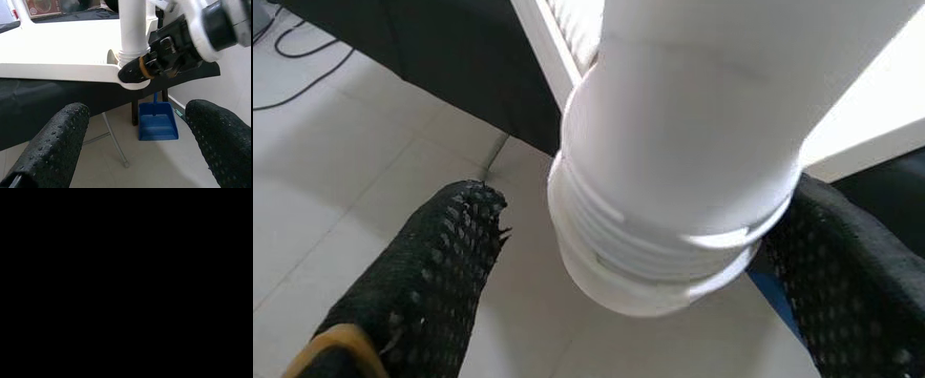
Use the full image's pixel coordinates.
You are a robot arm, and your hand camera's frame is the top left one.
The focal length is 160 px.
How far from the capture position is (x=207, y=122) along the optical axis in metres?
0.08

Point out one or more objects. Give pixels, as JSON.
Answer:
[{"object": "blue dustpan", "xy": [156, 125]}]

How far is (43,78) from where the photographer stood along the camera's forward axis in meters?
0.33

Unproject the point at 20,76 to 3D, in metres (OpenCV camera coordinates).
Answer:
(-0.224, -0.035, 0.335)

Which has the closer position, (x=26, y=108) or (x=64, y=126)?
(x=64, y=126)

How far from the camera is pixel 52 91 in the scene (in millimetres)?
330

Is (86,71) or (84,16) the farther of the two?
(84,16)

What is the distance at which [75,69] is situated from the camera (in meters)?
0.29

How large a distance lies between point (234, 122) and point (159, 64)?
0.479ft

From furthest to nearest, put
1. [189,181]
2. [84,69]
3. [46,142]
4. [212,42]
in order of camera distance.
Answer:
[189,181] → [84,69] → [212,42] → [46,142]

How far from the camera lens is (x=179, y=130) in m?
1.07

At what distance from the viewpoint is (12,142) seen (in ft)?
1.14

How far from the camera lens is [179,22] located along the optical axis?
17.4 centimetres

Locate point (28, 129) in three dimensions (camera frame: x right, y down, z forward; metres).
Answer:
(-0.214, 0.080, 0.348)

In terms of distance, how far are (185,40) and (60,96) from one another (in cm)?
27.0

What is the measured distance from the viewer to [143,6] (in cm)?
20.3

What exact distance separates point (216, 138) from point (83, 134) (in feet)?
0.22

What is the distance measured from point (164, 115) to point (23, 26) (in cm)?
94.6
